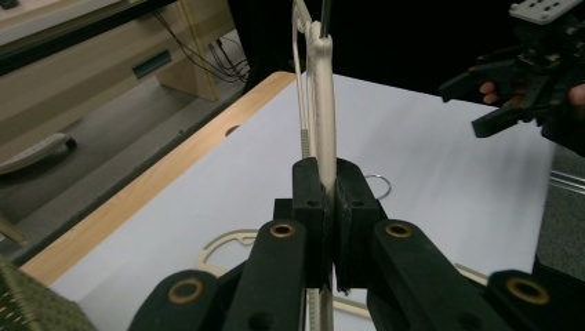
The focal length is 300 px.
estimated depth of the spot at pixel <556, 120>: 312 mm
distance from camera to the spot at pixel <106, 236>: 463 mm
farther from camera (the spot at pixel <196, 228> vs the spot at pixel <562, 215>): the spot at pixel <562, 215>
the spot at pixel <196, 228> to the spot at pixel <562, 215> straight line: 1233 mm
the spot at pixel <152, 31> observed depth: 1395 mm
estimated depth of the spot at pixel <491, 58>: 367 mm
true distance the spot at pixel <491, 58> to the spot at pixel <152, 31>: 1455 mm
